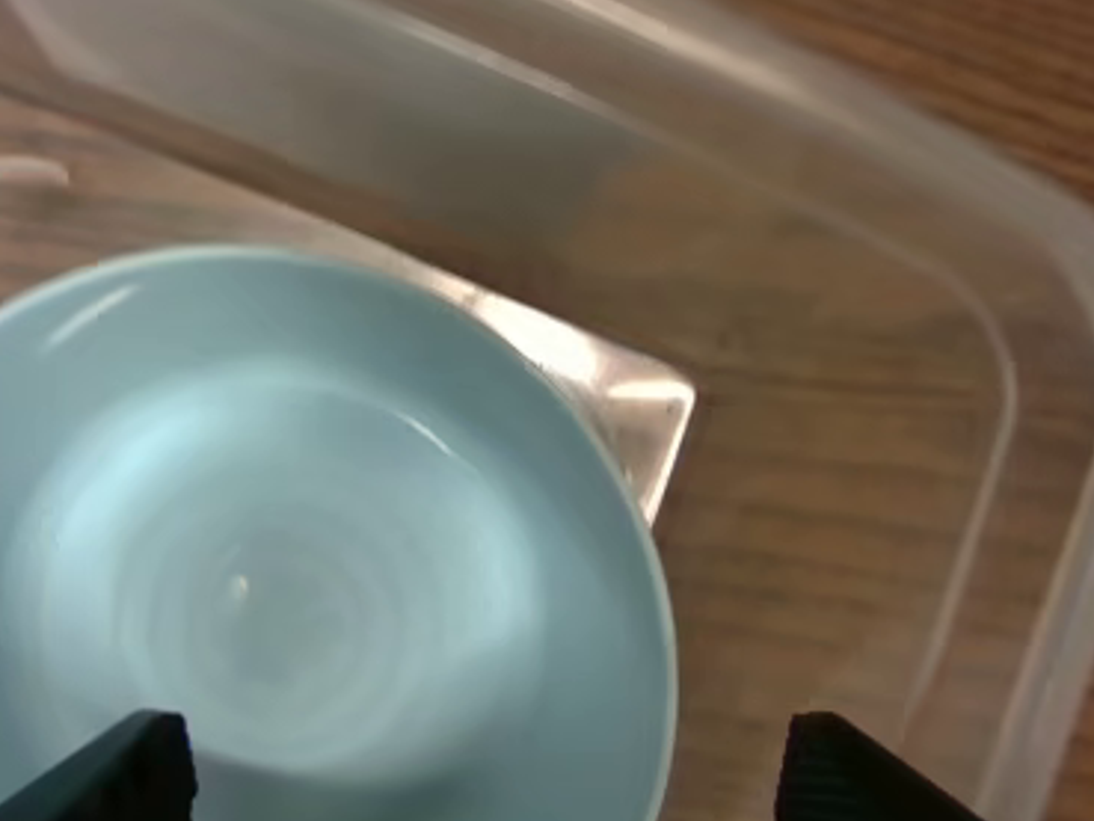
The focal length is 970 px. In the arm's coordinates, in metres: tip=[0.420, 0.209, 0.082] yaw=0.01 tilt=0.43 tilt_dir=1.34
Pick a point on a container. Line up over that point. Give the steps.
Container: at (342, 66)
Going straight down, the gripper lands at: (427, 620)
Offset right in the picture: about -0.015 m
Offset up in the picture: about 0.099 m
Picture right, in the arm's axes = (cos(yaw), sin(yaw)) = (cos(0.01), sin(0.01)) = (1.000, 0.010)
Picture up, in the arm's axes = (-sin(yaw), cos(yaw)) = (-0.010, 1.000)
Move = offset right * picture right + offset up * picture up = -0.015 * (1.000, 0.010) + 0.099 * (-0.010, 1.000) = (-0.016, 0.099) m
New position = tip + move = (0.420, 0.209) + (-0.016, 0.099) = (0.404, 0.308) m
Length of the move = sqrt((-0.016)^2 + 0.099^2) = 0.100 m
Lined up before the move (within 0.02 m)? 0.100 >= 0.02, so no
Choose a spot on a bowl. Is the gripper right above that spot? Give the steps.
Bowl: at (229, 499)
Going straight down, the gripper lands at: (427, 620)
Offset right in the picture: about -0.033 m
Offset up in the picture: about 0.020 m
Picture right, in the arm's axes = (cos(yaw), sin(yaw)) = (cos(0.01), sin(0.01)) = (1.000, 0.010)
Picture up, in the arm's axes = (-sin(yaw), cos(yaw)) = (-0.010, 1.000)
Move = offset right * picture right + offset up * picture up = -0.033 * (1.000, 0.010) + 0.020 * (-0.010, 1.000) = (-0.033, 0.020) m
New position = tip + move = (0.420, 0.209) + (-0.033, 0.020) = (0.387, 0.229) m
Length of the move = sqrt((-0.033)^2 + 0.020^2) = 0.039 m
Lined up (within 0.02 m)? 0.039 >= 0.02, so no
